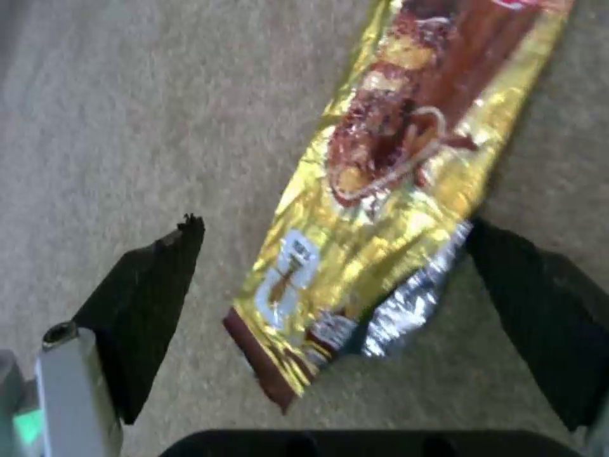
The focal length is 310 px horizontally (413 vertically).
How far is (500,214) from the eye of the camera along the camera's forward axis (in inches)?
4.62

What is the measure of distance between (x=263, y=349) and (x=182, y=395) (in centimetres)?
9.2

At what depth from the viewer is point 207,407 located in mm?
180

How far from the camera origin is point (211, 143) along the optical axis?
0.661ft

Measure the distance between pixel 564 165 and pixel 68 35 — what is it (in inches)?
15.80

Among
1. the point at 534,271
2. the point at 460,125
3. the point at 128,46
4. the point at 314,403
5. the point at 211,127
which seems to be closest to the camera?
the point at 534,271

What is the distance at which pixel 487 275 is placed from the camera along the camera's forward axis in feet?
0.350

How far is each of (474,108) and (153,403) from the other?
21.5 cm

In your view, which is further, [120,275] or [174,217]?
[174,217]

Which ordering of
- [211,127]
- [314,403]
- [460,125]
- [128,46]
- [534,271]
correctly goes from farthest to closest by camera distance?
[128,46] → [211,127] → [314,403] → [460,125] → [534,271]

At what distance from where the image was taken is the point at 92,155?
0.871 feet

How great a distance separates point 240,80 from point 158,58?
90 mm

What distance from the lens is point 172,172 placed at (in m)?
0.215

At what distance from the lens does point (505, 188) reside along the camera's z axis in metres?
0.118

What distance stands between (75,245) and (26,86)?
17.8cm

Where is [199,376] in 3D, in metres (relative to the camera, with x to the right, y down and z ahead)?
(-0.064, 0.066, 0.185)

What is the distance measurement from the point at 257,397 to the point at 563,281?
13.6cm

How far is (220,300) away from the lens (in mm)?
181

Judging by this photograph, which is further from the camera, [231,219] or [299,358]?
[231,219]

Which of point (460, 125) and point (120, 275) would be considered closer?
point (120, 275)

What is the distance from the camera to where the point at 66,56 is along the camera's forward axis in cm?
30.5

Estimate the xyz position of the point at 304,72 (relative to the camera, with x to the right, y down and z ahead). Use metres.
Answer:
(-0.001, -0.065, 0.174)

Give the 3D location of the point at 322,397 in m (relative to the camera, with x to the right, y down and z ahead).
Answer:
(0.008, 0.061, 0.151)
